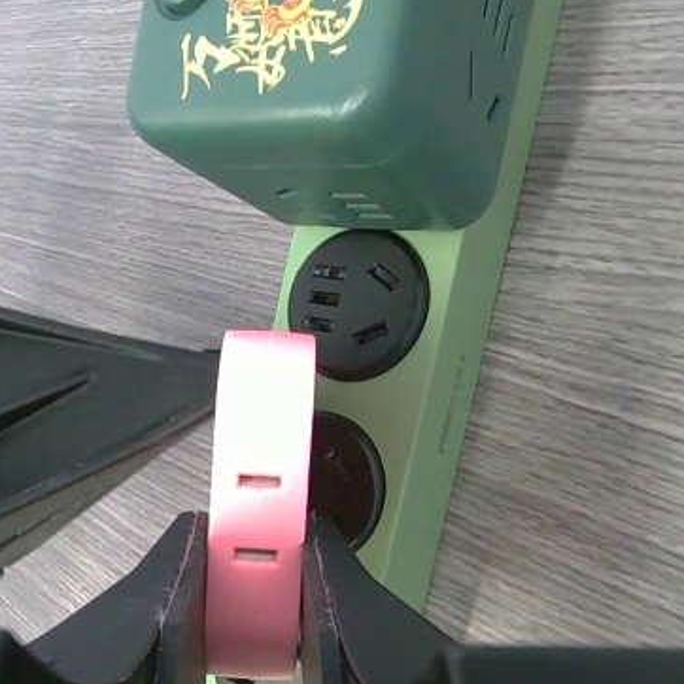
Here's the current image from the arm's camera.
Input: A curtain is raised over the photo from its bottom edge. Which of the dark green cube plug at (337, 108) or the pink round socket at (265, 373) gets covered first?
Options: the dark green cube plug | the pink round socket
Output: the pink round socket
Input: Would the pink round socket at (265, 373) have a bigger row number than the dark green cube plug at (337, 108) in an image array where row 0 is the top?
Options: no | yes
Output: yes
